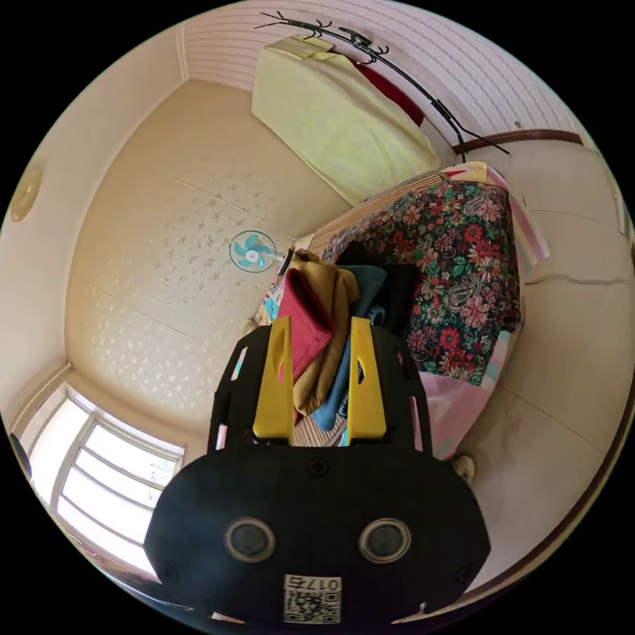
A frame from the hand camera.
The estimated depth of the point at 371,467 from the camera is 4.3 centimetres.
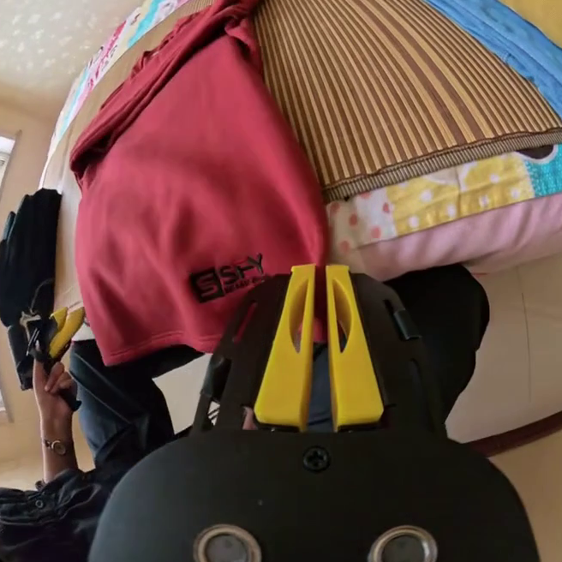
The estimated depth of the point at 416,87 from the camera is 15.4 centimetres.
